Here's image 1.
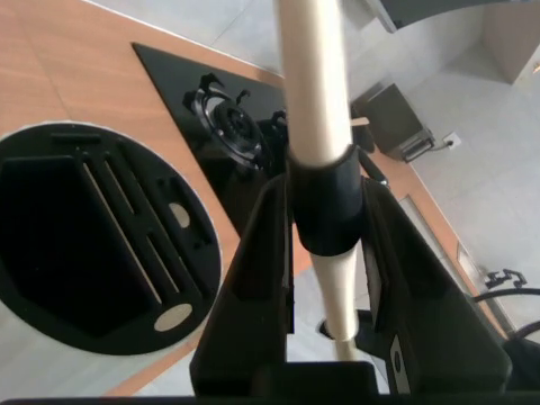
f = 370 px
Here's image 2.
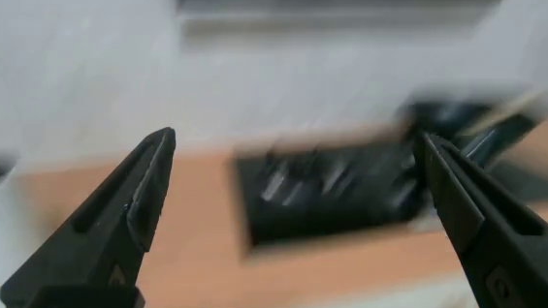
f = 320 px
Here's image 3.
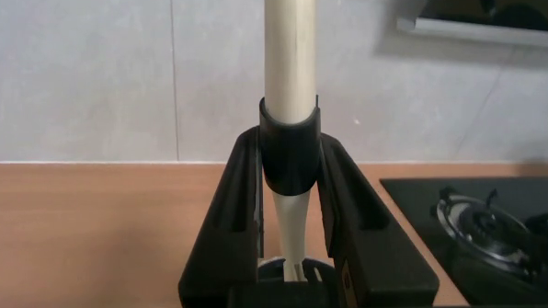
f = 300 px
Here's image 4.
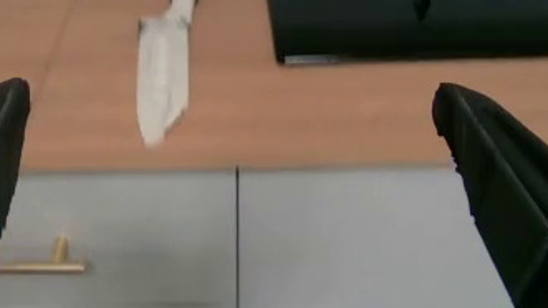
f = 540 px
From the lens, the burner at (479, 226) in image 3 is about 2.2 ft away.
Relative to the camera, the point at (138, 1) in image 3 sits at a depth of 1.7 ft.
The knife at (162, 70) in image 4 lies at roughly 1.3 ft from the camera.
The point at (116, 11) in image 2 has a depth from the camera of 2.4 ft.
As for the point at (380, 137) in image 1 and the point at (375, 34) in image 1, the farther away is the point at (380, 137) in image 1.
